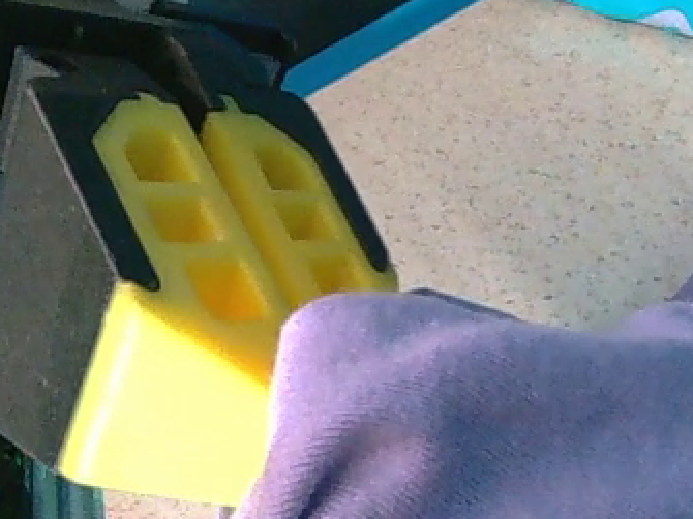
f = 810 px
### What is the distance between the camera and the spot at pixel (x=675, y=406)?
9.5 cm

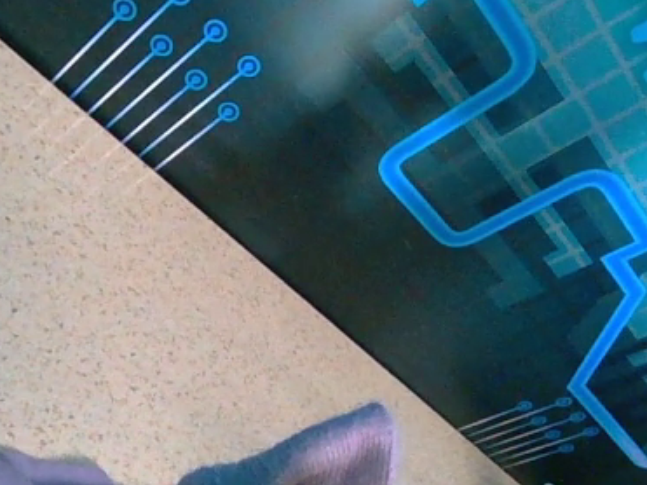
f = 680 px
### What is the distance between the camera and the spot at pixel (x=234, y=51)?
51.1 cm

